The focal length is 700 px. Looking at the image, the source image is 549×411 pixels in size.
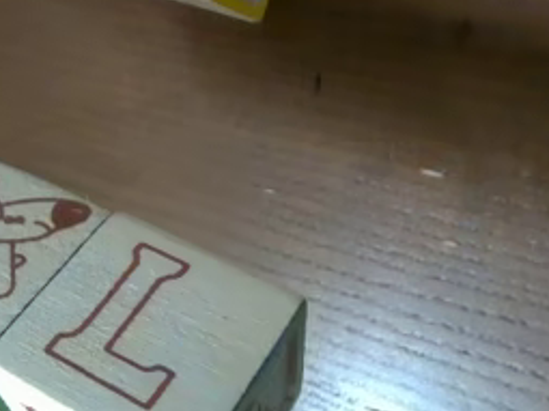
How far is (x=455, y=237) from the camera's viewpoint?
0.564ft

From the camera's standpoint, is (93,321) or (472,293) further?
(472,293)

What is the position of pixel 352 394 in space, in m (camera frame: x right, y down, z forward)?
(0.020, 0.050, 0.184)

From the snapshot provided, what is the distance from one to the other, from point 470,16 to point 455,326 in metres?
0.07

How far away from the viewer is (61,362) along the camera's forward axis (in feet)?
0.27

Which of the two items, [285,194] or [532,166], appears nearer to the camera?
[532,166]

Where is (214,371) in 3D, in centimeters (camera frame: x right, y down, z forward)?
(-0.7, 1.9, 8.0)

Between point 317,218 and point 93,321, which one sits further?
point 317,218

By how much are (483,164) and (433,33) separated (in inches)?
1.33

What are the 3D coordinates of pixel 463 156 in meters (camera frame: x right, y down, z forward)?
(0.045, -0.012, 0.170)

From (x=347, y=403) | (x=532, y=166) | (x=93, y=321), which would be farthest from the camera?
(x=347, y=403)

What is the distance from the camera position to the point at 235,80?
0.19 m

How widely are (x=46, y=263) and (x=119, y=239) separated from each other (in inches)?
0.39

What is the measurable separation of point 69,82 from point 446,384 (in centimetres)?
14.2

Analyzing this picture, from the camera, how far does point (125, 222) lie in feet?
0.31

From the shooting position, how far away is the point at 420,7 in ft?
0.57

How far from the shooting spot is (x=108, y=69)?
21.1cm

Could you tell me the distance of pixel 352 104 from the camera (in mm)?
181

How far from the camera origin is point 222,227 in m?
0.20

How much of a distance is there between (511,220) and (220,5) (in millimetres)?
85

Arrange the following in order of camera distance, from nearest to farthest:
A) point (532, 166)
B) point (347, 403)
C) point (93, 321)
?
point (93, 321), point (532, 166), point (347, 403)

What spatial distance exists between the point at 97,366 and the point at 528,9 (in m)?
0.13

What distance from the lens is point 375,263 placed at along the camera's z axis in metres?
0.18
